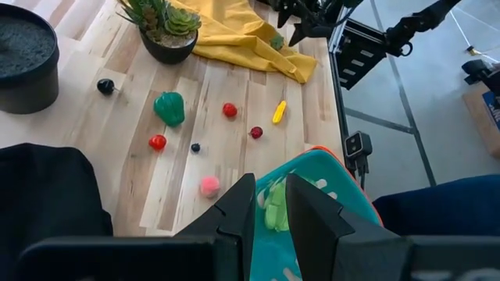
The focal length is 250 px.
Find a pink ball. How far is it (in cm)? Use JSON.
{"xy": [208, 186], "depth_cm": 38.0}
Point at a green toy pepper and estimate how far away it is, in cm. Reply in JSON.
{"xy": [169, 102], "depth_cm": 40.0}
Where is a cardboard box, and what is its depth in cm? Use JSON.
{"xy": [480, 97], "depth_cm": 266.2}
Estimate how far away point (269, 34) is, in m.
0.613
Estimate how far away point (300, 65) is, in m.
0.603
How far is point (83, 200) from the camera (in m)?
0.311
